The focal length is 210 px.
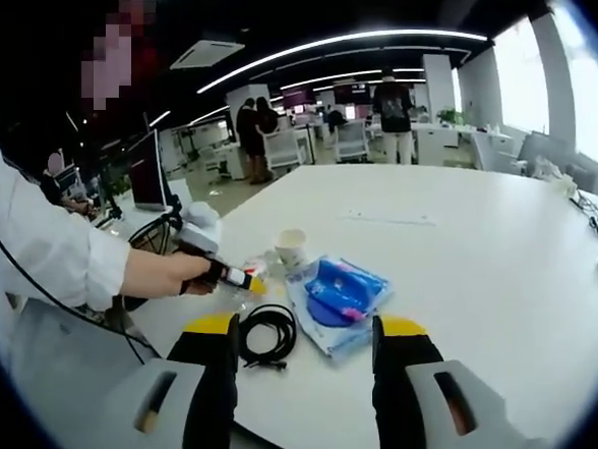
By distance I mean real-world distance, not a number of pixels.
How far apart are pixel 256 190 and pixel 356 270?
333.6 centimetres

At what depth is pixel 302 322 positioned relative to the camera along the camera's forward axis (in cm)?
32.8

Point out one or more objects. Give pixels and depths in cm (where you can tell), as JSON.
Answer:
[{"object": "cup", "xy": [291, 246], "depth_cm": 40.9}, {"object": "coiled black cable", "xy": [264, 333]}, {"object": "thin white strip", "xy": [389, 219], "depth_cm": 58.1}, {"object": "sleeve", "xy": [49, 249]}, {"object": "packet", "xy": [339, 295], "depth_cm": 35.3}, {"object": "table", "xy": [476, 280], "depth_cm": 30.8}]

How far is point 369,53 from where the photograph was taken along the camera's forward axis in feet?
12.869

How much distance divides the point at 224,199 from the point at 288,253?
345.3cm

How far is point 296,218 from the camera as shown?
27.18 inches

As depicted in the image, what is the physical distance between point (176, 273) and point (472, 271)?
0.538 meters

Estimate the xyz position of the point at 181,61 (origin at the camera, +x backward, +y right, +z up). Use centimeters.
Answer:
(-216.4, -178.8, 244.4)

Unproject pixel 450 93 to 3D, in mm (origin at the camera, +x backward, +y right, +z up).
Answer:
(-3546, 3696, 3230)

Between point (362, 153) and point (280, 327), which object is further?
point (362, 153)

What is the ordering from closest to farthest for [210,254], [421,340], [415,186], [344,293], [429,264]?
1. [421,340]
2. [210,254]
3. [344,293]
4. [429,264]
5. [415,186]

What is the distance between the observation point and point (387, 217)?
0.590 m

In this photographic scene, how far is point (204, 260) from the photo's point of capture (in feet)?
0.994

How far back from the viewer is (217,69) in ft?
12.448

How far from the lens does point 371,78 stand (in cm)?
461.5

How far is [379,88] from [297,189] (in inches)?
86.69

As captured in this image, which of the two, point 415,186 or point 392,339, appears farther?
point 415,186

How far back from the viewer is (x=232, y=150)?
4.171 meters
